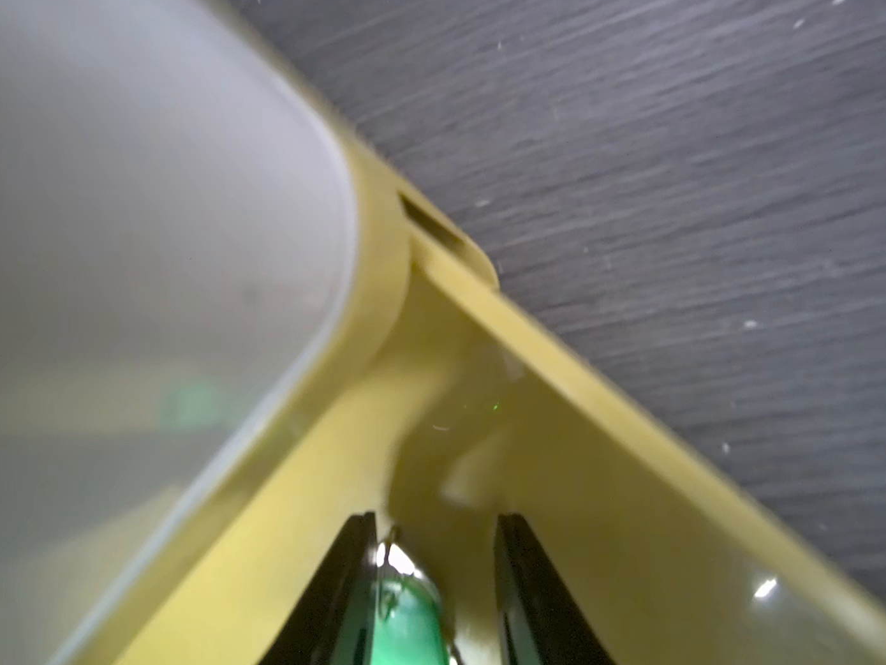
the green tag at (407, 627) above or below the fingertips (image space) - below
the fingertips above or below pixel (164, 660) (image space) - above
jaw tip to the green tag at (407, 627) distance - 2.2cm
